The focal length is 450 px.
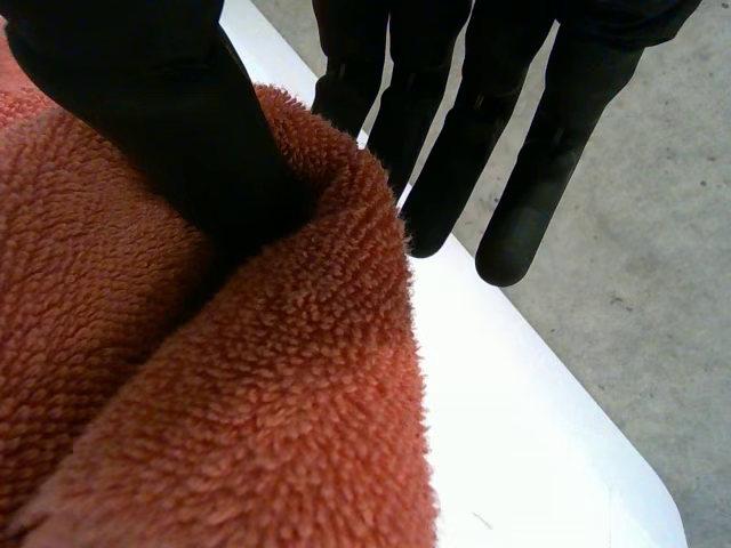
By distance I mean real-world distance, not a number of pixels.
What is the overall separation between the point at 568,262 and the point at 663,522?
1.011ft

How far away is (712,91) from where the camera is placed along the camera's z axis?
506 millimetres

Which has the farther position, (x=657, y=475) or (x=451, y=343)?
(x=657, y=475)

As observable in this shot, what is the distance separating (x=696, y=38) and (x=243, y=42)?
1.780 feet

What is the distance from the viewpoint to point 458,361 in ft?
1.31

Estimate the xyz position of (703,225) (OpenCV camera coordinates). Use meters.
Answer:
(0.403, -0.053, 0.526)

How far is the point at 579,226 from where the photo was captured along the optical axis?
58.2cm

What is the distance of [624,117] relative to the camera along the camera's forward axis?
1.790 ft

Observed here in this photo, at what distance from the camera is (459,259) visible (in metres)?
0.59

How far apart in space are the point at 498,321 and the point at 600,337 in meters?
0.16

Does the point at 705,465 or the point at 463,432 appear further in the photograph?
the point at 705,465

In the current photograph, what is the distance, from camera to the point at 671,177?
0.54m

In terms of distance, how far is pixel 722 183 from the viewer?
51.3cm

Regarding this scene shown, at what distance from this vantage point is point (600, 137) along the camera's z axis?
1.836 feet

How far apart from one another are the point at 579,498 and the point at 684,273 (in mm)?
321

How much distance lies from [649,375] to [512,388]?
25.8 centimetres

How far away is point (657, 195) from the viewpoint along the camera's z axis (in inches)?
21.37

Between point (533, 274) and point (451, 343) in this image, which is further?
point (533, 274)

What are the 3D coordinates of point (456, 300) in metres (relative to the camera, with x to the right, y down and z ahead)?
(0.103, 0.033, 0.492)

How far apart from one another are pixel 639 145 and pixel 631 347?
254 mm

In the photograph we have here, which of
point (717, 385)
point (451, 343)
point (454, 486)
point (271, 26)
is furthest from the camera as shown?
point (271, 26)

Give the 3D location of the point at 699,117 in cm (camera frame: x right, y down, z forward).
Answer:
(39.1, -17.7, 51.5)

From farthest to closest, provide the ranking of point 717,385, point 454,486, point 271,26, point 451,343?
point 271,26 > point 717,385 > point 451,343 > point 454,486
